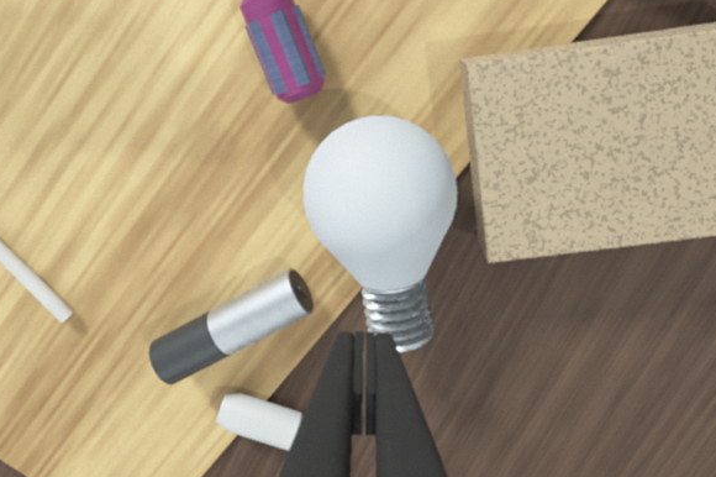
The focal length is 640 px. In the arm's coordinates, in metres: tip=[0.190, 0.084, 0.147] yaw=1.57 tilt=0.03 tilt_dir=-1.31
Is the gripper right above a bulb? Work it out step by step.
Bulb: at (384, 216)
Going straight down, the gripper lands at: (370, 253)
Gap right in the picture ≈ 0.004 m
Gap up in the picture ≈ 0.014 m
Picture right, in the arm's axes = (cos(yaw), sin(yaw)) = (cos(1.57), sin(1.57)) = (0.001, 1.000)
Picture up, in the arm's axes = (-sin(yaw), cos(yaw)) = (-1.000, 0.001)
Move = gap right × picture right + gap up × picture up = 0.004 × (0.001, 1.000) + 0.014 × (-1.000, 0.001) = (-0.014, 0.004) m
Goal = tip + move = (0.190, 0.084) + (-0.014, 0.004) = (0.176, 0.088) m
Length of the move = √((-0.014)² + 0.004²) = 0.015 m
Lined up (within 0.02 m)? 0.015 < 0.02, so yes
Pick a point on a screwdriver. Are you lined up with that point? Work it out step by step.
Screwdriver: at (270, 12)
Going straight down, the gripper lands at: (370, 253)
Gap right in the picture ≈ -0.038 m
Gap up in the picture ≈ 0.079 m
Picture right, in the arm's axes = (cos(yaw), sin(yaw)) = (cos(1.57), sin(1.57)) = (0.001, 1.000)
Picture up, in the arm's axes = (-sin(yaw), cos(yaw)) = (-1.000, 0.001)
Move = gap right × picture right + gap up × picture up = -0.038 × (0.001, 1.000) + 0.079 × (-1.000, 0.001) = (-0.079, -0.038) m
Goal = tip + move = (0.190, 0.084) + (-0.079, -0.038) = (0.111, 0.046) m
Length of the move = √((-0.079)² + (-0.038)²) = 0.088 m
Lined up (within 0.02 m)? 0.088 ≥ 0.02, so no
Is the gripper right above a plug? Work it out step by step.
Plug: at (258, 420)
Going straight down, the gripper lands at: (370, 253)
Gap right in the picture ≈ -0.049 m
Gap up in the picture ≈ -0.095 m
Picture right, in the arm's axes = (cos(yaw), sin(yaw)) = (cos(1.57), sin(1.57)) = (0.001, 1.000)
Picture up, in the arm's axes = (-sin(yaw), cos(yaw)) = (-1.000, 0.001)
Move = gap right × picture right + gap up × picture up = -0.049 × (0.001, 1.000) + (-0.095) × (-1.000, 0.001) = (0.095, -0.049) m
Goal = tip + move = (0.190, 0.084) + (0.095, -0.049) = (0.285, 0.035) m
Length of the move = √(0.095² + (-0.049)²) = 0.107 m
Lined up (within 0.02 m)? 0.107 ≥ 0.02, so no
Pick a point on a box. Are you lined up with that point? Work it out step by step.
Box: at (625, 140)
Going straight down, the gripper lands at: (370, 253)
Gap right in the picture ≈ 0.090 m
Gap up in the picture ≈ 0.036 m
Picture right, in the arm's axes = (cos(yaw), sin(yaw)) = (cos(1.57), sin(1.57)) = (0.001, 1.000)
Picture up, in the arm's axes = (-sin(yaw), cos(yaw)) = (-1.000, 0.001)
Move = gap right × picture right + gap up × picture up = 0.090 × (0.001, 1.000) + 0.036 × (-1.000, 0.001) = (-0.036, 0.090) m
Goal = tip + move = (0.190, 0.084) + (-0.036, 0.090) = (0.154, 0.174) m
Length of the move = √((-0.036)² + 0.090²) = 0.097 m
Lined up (within 0.02 m)? 0.097 ≥ 0.02, so no
